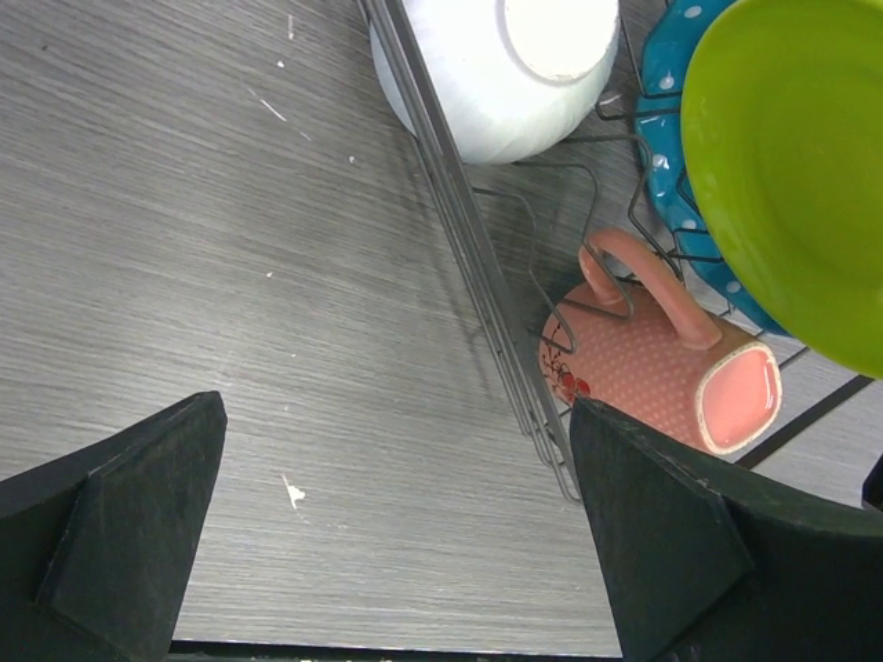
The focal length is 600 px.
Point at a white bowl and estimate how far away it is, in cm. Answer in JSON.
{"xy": [520, 54], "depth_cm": 23.4}
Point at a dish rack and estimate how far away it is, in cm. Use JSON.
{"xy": [505, 203], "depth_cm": 34.6}
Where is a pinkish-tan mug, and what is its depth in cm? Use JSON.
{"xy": [662, 362], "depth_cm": 27.2}
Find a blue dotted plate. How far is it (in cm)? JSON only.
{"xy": [671, 42], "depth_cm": 30.7}
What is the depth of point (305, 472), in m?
0.34
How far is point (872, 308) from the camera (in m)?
0.23
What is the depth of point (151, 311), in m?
0.29
